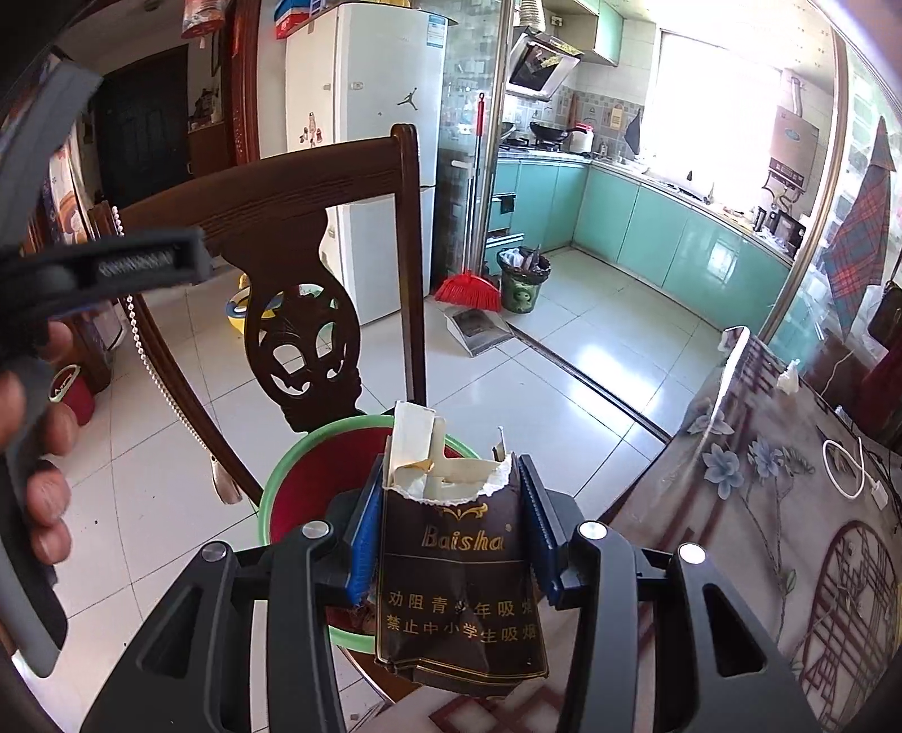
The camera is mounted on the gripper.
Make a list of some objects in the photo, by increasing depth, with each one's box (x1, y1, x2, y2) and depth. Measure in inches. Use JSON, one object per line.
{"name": "dark wooden chair", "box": [120, 125, 426, 505], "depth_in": 12.6}
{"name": "red green plastic basin", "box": [258, 415, 479, 653], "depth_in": 14.9}
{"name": "red broom", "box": [435, 93, 501, 312], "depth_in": 60.1}
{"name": "green trash can", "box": [496, 248, 551, 314], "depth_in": 66.2}
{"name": "black wok", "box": [530, 121, 577, 143], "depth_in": 79.3}

